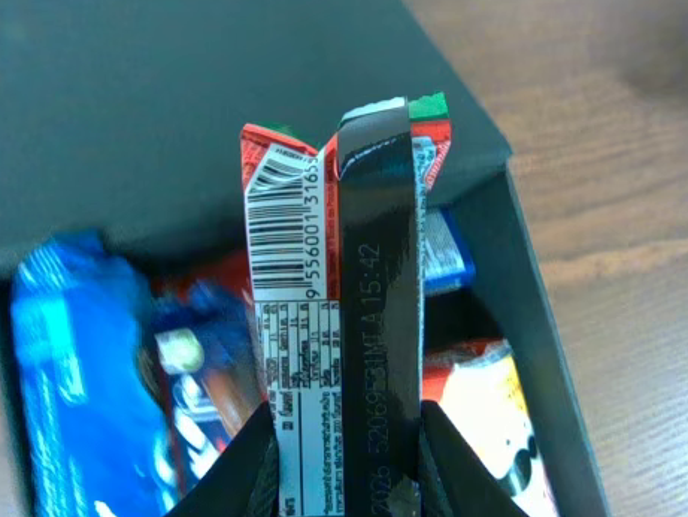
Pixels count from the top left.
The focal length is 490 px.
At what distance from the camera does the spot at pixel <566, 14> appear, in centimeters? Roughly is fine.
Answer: roughly 32 cm
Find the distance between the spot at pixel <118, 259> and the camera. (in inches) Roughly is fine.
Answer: roughly 6 in
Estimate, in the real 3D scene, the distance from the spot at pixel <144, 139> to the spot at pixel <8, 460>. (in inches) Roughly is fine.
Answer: roughly 6 in
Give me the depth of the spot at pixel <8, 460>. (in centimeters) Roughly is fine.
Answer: roughly 21 cm
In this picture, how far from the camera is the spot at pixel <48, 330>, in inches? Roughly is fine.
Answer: roughly 6 in
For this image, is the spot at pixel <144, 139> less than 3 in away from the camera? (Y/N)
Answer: N
